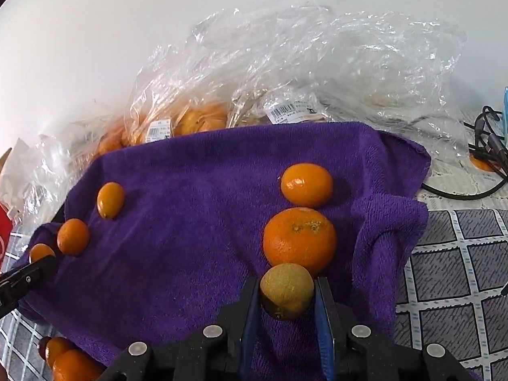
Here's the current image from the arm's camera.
Q: Would swinging the camera left bring the purple towel at (155, 275) closer to the middle of the image?
A: yes
Q: To blur out the part of the purple towel at (155, 275) for privacy, which half of the image should I blur, left or right?
A: left
